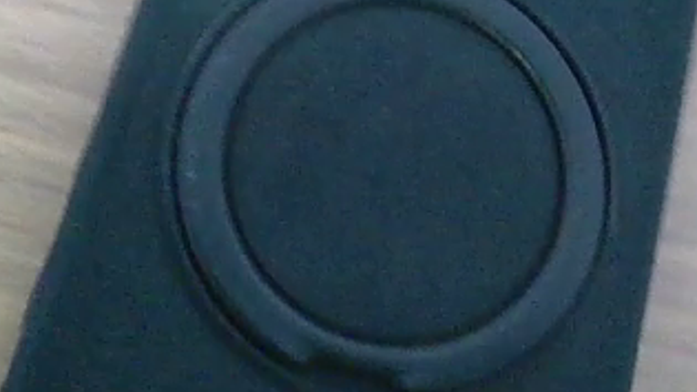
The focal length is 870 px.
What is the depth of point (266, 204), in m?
0.11
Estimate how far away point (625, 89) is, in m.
0.12
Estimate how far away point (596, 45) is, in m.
0.12
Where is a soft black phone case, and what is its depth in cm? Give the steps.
Location: (337, 304)
Edges: (88, 148), (653, 244)
Span in the image = sqrt((653 - 88)^2 + (244 - 148)^2) = 573 px
Actual span: about 7.6 cm
Distance = focal length * actual span / span in the image = 870 * 7.6 / 573 = 11.5 cm
